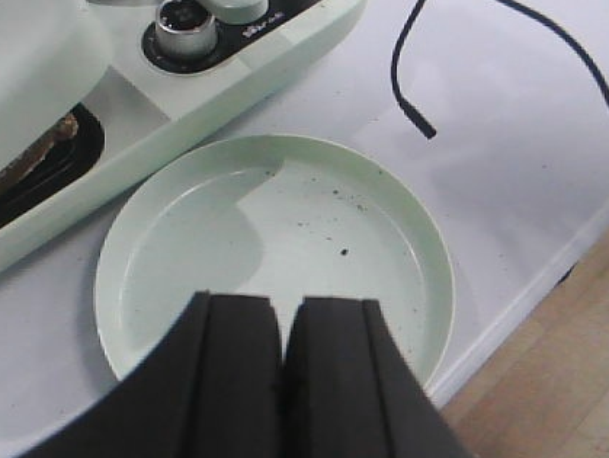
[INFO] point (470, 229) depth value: 42cm
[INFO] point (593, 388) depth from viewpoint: 119cm
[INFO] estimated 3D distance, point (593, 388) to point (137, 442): 123cm
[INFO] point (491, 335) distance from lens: 38cm
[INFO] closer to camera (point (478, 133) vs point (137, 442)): point (137, 442)
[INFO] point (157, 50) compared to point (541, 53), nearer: point (157, 50)
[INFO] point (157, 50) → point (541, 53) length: 27cm
